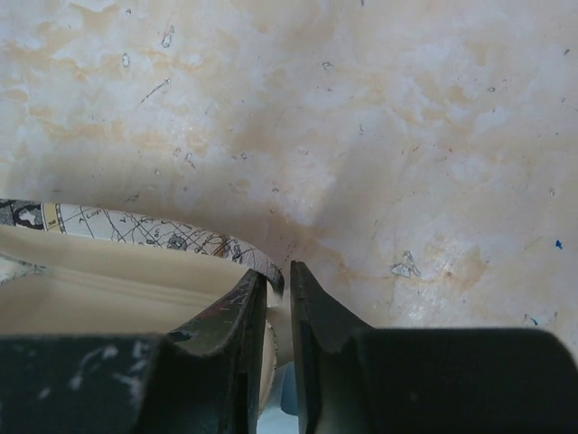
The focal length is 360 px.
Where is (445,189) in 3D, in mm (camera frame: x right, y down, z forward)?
(67, -13, 151)

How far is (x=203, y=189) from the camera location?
0.572ft

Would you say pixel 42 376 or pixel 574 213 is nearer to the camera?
pixel 42 376

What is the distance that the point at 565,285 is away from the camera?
0.478 feet

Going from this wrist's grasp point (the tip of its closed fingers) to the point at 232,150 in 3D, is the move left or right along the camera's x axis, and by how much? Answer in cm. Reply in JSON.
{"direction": "left", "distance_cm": 2.3}

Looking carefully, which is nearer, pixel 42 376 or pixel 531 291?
pixel 42 376

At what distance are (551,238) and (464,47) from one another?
0.283ft

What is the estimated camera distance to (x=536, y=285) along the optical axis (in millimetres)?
148

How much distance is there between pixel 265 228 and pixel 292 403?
0.257 ft

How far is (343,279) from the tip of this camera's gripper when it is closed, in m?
0.03

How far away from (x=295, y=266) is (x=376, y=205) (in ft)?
0.16

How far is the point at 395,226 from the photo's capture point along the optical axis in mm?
158

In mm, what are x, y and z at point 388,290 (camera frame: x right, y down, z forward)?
(46, 32, 162)

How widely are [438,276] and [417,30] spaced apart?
105 mm

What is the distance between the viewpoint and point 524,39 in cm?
13.8

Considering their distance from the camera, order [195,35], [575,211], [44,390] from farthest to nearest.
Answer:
[195,35] > [575,211] > [44,390]

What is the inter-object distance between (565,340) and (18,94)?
293 mm

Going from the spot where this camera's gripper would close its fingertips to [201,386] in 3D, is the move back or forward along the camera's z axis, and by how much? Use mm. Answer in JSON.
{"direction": "back", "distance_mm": 103}

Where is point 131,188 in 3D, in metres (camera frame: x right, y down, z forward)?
(-0.082, -0.016, 0.183)

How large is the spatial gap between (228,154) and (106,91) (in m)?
0.07

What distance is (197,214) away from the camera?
177 mm

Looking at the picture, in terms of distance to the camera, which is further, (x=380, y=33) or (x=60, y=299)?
(x=60, y=299)

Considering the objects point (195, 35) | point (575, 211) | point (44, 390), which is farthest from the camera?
point (195, 35)

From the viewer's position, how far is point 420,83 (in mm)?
148

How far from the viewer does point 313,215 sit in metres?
0.17

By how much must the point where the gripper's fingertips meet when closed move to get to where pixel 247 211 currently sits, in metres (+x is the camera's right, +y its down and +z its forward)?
(-0.016, -0.024, 0.022)

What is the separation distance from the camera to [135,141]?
7.05 inches
